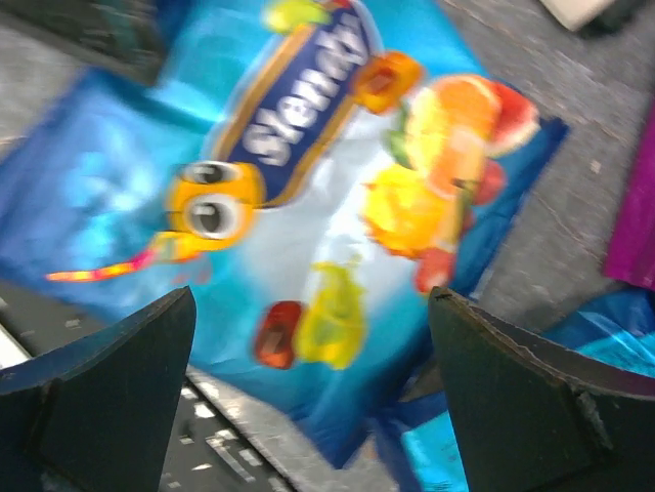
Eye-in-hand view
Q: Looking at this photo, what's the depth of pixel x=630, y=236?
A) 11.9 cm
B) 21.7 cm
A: B) 21.7 cm
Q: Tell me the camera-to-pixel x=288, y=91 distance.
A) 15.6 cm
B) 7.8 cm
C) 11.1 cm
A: A) 15.6 cm
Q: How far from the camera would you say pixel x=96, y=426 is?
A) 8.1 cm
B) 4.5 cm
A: A) 8.1 cm
